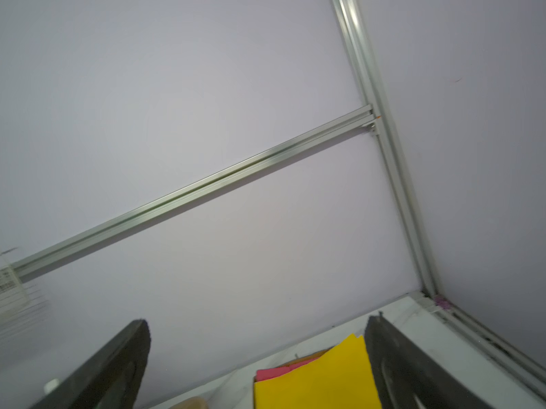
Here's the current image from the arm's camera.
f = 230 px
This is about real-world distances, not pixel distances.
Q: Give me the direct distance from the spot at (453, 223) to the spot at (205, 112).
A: 49.6cm
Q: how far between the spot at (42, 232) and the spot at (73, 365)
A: 30.4cm
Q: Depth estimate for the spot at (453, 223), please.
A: 43.1cm
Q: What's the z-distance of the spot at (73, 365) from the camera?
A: 50.8cm
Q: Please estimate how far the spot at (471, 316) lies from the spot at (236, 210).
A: 49.6cm
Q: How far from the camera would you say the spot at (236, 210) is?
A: 49.2cm
